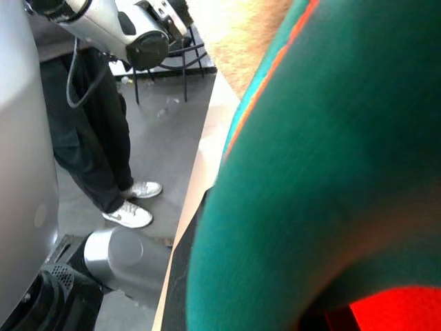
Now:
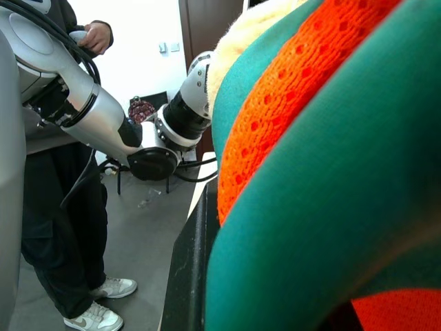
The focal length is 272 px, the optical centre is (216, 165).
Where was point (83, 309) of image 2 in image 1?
[117, 206]
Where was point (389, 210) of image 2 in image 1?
out of view
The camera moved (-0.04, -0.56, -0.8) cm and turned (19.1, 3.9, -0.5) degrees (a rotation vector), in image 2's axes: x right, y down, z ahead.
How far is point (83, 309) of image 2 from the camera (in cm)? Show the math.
In image 1: (117, 206)
Lens distortion: small
Without the rotation = (117, 206) rotated by (-19.1, -3.9, 0.5) degrees = (81, 309)
Shift in x = 81 − 83 = -2 px, too small to triangulate
Estimated depth ≈ 117.1 cm
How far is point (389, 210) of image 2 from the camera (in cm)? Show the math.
In image 1: out of view, so can't triangulate
Estimated depth ≈ 5.2 cm
